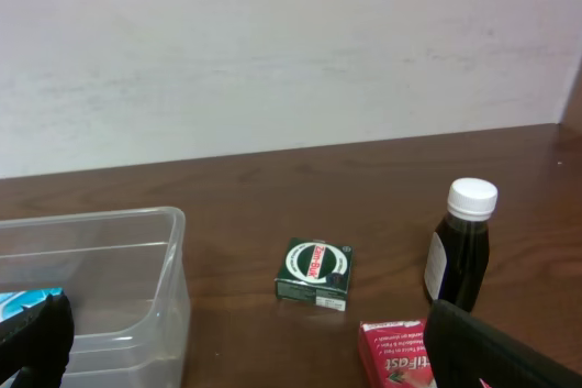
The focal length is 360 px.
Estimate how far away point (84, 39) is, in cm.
51.0
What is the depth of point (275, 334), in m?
0.292
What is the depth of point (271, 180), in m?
0.520
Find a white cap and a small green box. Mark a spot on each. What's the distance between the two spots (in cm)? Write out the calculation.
White cap: at (472, 199), depth ≈ 24.7 cm
Small green box: at (315, 268), depth ≈ 32.1 cm
Offset in the image plane ≈ 11.5 cm
Depth offset = 32.1 − 24.7 = 7.4 cm
Straight-line distance = √(offset in the image plane² + depth offset²) = √(11.5² + 7.4²) = 13.7 cm
